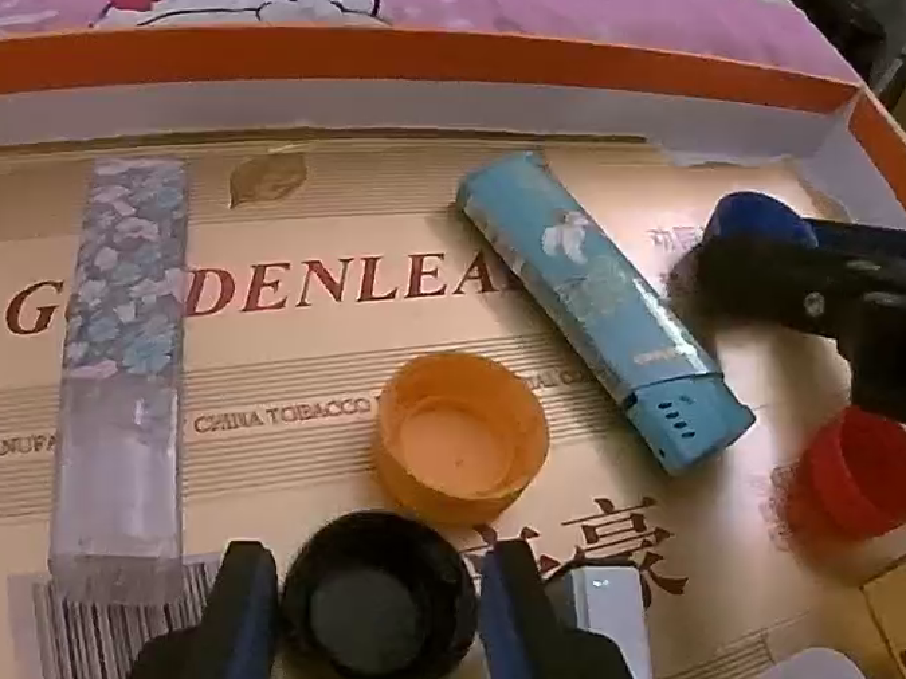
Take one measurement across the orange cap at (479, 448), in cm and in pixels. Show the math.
Actual size ≈ 3.1 cm
Endpoints: (376, 405), (539, 474)
Apparent size = √((539 − 376)² + (474 − 405)²) = 177 px
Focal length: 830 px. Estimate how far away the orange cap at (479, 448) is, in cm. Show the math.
Distance = focal length × actual size ÷ apparent size = 830 × 3.1 ÷ 177 = 14.5 cm
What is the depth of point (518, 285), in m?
0.18
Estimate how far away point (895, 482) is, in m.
0.16
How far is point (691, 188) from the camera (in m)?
0.21
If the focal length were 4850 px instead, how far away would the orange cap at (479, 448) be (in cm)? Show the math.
Distance = focal length × actual size ÷ apparent size = 4850 × 3.1 ÷ 177 = 84.9 cm
